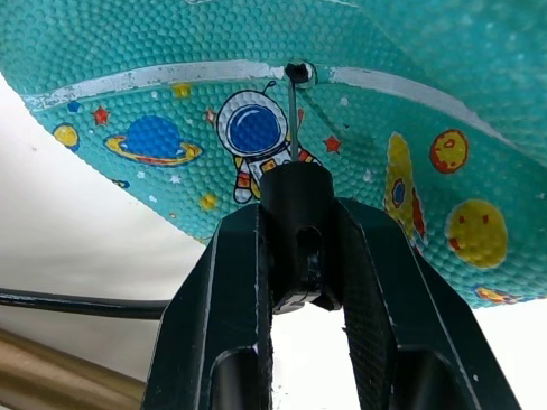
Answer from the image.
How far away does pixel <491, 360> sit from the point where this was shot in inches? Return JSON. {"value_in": 2.5}
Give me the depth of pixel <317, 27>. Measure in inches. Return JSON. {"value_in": 4.0}
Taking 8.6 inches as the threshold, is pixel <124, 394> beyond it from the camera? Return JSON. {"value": false}
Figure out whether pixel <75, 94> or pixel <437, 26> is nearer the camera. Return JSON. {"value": "pixel <437, 26>"}
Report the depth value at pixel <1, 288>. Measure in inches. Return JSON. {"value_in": 7.4}
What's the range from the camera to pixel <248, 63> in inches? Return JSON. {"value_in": 4.4}
